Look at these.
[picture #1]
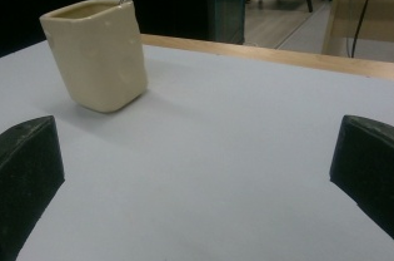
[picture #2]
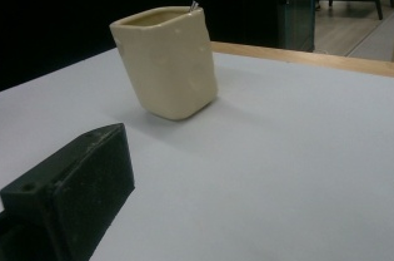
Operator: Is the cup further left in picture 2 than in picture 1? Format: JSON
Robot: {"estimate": "no"}
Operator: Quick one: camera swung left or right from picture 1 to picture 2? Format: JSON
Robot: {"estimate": "left"}
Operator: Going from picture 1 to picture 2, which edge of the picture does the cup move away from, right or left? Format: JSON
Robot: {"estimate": "left"}
